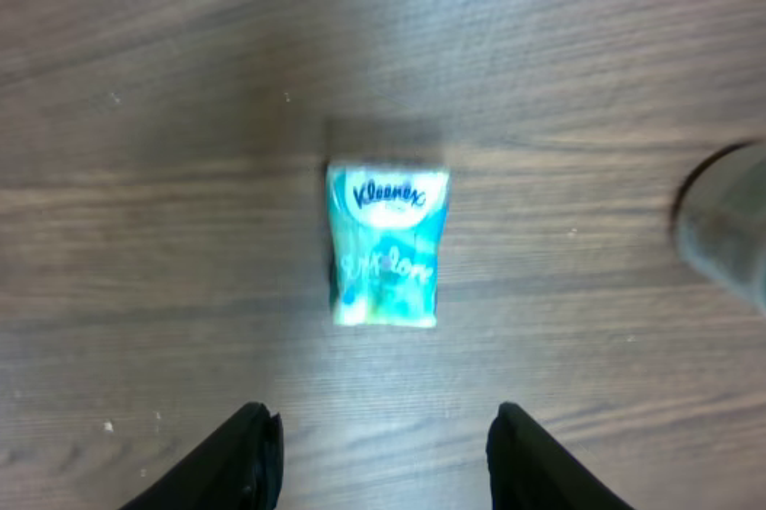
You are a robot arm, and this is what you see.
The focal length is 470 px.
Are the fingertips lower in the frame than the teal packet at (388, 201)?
yes
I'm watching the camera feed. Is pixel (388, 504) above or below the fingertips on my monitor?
below
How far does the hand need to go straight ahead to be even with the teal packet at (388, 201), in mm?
114mm
